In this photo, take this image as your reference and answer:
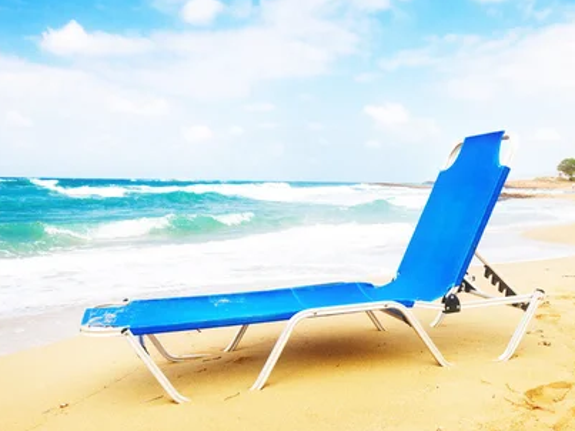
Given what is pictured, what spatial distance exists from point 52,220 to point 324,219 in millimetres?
9426

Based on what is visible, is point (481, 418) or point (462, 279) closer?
point (481, 418)

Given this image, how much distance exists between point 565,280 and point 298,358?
390cm

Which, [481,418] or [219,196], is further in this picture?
[219,196]

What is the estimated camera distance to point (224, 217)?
17960 millimetres

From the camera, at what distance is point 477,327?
4.10 metres

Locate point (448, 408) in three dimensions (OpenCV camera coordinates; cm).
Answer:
(84, 100, 253)

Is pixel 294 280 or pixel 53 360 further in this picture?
pixel 294 280

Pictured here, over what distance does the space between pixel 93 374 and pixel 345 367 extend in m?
1.75

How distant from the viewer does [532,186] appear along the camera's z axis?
57320mm

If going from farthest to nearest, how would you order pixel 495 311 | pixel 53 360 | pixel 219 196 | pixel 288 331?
pixel 219 196, pixel 495 311, pixel 53 360, pixel 288 331

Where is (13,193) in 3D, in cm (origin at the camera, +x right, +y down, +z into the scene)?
(-1737, -136, 3259)

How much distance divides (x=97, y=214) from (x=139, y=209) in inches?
144

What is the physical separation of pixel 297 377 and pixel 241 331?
2.27ft

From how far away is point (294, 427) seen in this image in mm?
2436

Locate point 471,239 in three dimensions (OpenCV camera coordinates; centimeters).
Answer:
(126, 16, 338)

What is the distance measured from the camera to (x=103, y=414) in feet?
9.03

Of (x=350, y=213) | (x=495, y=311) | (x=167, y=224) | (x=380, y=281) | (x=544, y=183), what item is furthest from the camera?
(x=544, y=183)

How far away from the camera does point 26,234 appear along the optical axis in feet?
43.2

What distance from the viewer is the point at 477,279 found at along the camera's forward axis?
6.28 m

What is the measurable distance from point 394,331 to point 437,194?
1.21 metres

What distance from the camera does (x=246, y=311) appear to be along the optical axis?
312cm

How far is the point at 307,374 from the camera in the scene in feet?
10.3
